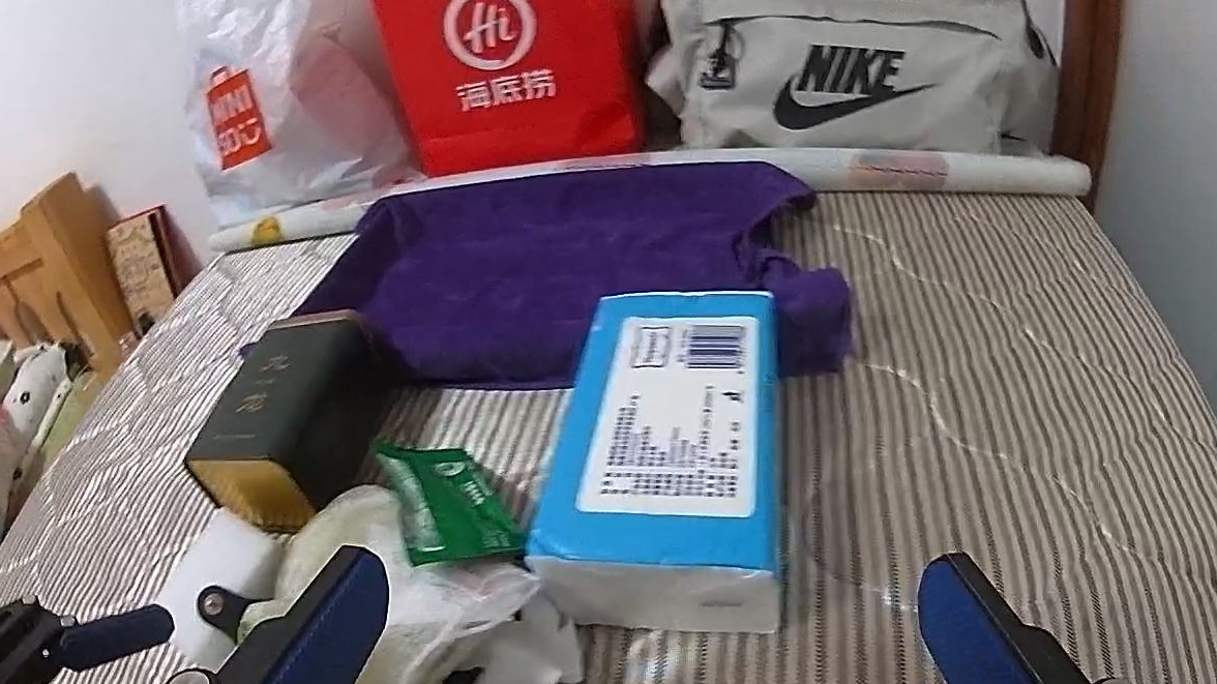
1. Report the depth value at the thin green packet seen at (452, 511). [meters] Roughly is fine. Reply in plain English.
The thin green packet seen at (452, 511) lies at roughly 0.26 m from the camera.
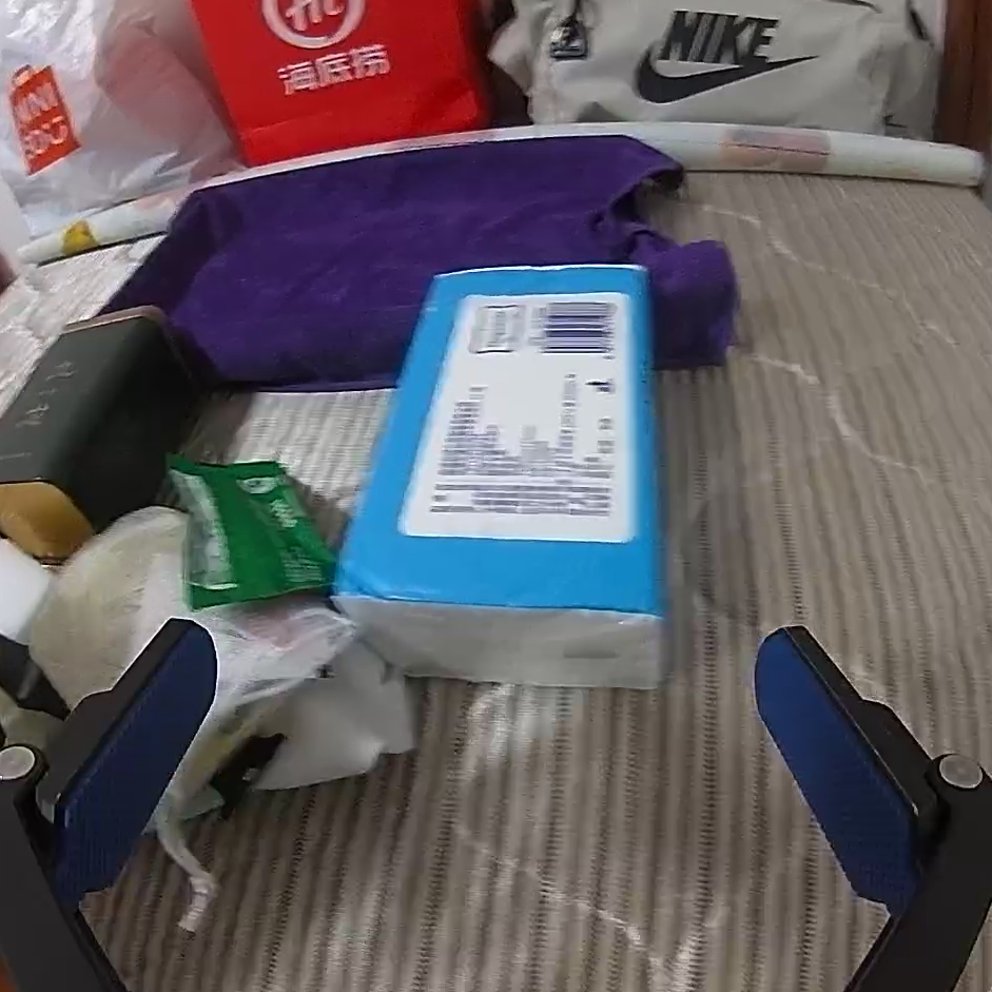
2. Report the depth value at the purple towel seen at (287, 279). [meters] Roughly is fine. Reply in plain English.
The purple towel seen at (287, 279) lies at roughly 0.40 m from the camera.
